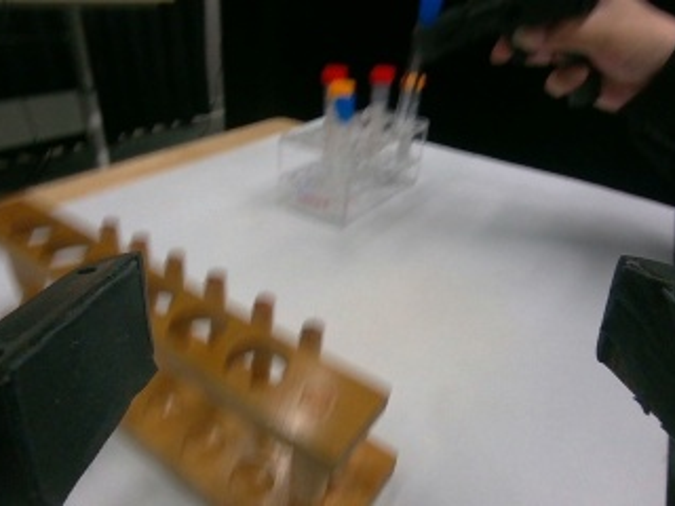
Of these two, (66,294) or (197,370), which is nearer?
(66,294)

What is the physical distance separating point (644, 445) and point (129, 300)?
28.0 cm

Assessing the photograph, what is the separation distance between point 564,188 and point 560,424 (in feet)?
1.247

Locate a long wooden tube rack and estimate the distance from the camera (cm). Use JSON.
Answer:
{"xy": [233, 370], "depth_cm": 16.2}

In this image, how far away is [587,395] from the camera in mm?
276

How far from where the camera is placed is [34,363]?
0.187ft

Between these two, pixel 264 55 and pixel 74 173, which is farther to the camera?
pixel 74 173

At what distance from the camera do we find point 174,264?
9.39 inches

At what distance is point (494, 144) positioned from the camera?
94.0 centimetres

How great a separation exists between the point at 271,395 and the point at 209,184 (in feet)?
1.269

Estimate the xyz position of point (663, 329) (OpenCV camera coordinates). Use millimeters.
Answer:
(53, 12, 74)

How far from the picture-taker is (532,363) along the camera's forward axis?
297 mm

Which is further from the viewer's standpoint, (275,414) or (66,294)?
(275,414)

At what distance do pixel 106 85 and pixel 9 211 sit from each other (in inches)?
89.63

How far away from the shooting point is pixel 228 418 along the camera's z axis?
226 mm

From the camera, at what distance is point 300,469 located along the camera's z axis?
0.162 m

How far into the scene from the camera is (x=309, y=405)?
0.149 meters

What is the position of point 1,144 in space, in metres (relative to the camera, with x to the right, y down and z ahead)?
(-1.133, -0.366, 1.516)

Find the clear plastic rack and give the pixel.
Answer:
[355,176]
